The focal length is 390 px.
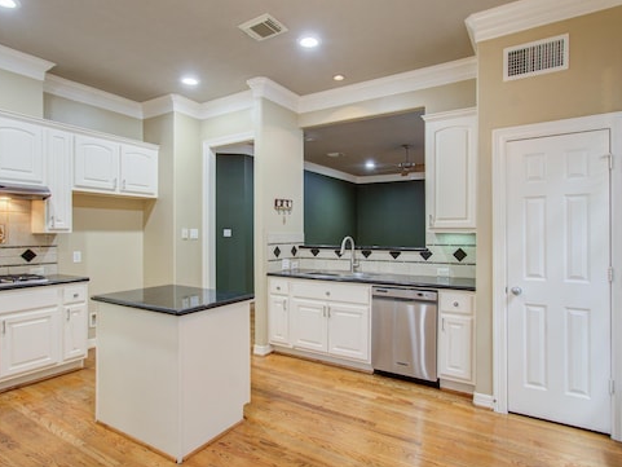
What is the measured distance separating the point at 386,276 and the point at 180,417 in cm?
227

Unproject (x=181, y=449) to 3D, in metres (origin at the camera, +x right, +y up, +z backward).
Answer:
(-0.75, -1.25, -2.31)

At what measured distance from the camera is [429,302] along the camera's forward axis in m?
3.32

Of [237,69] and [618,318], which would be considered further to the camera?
[237,69]

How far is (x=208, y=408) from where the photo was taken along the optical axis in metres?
2.50

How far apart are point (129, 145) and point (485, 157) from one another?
11.9 ft

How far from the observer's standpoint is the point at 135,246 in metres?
4.76

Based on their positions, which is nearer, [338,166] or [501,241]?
[501,241]

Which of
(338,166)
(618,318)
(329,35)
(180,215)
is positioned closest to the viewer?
(618,318)

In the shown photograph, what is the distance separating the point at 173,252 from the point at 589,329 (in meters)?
3.96

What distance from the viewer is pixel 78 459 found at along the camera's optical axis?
233 cm

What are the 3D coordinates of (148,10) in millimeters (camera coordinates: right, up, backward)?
(-1177, 1610, -2814)

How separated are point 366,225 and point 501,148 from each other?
7541mm

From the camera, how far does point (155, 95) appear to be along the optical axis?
450 cm

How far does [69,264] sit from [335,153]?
16.0 ft

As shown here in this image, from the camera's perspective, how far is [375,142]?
6.71 m

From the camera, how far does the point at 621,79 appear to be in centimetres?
250

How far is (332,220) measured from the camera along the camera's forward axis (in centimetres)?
938

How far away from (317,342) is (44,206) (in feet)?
9.51

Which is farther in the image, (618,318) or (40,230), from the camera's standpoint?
(40,230)

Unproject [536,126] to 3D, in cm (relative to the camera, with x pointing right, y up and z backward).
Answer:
(159, 76, -275)

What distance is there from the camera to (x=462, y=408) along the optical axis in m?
2.99

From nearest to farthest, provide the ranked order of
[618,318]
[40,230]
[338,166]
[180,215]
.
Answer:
[618,318] → [40,230] → [180,215] → [338,166]
